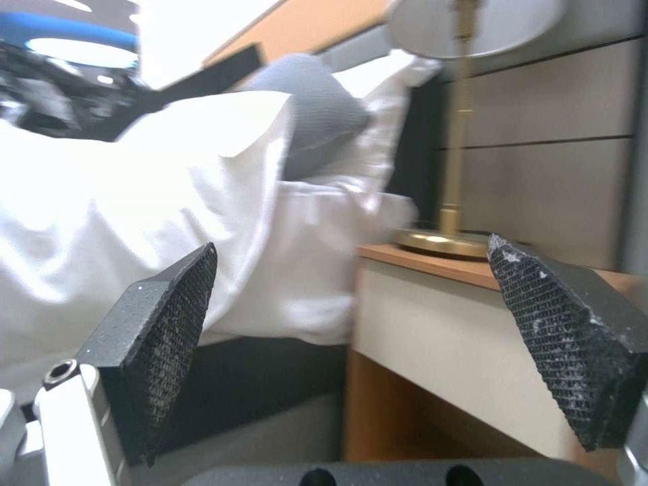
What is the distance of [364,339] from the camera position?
25.86 inches

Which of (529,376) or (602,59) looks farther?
(602,59)

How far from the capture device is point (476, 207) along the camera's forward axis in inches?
31.82

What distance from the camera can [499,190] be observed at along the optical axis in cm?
77.1

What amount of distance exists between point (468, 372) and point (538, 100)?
1.646 ft

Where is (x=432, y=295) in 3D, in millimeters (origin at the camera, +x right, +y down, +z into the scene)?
(185, 68, 562)

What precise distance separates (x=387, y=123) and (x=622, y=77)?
445 mm

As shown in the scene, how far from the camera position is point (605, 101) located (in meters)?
0.645

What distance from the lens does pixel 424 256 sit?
610mm

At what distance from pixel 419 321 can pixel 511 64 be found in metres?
0.507

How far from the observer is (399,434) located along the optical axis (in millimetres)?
825

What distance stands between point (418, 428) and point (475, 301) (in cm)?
46.0

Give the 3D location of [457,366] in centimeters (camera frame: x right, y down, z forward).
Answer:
(21.3, 14.9, 52.4)

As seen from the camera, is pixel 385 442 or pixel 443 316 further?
pixel 385 442

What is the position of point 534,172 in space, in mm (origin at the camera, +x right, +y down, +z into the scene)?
(480, -122, 746)

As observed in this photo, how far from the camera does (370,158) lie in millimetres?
709

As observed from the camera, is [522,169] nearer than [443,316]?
No

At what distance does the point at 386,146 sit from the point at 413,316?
0.913ft

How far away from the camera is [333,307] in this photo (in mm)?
690

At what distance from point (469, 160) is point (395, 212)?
0.750 ft

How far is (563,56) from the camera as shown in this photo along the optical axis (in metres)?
0.675
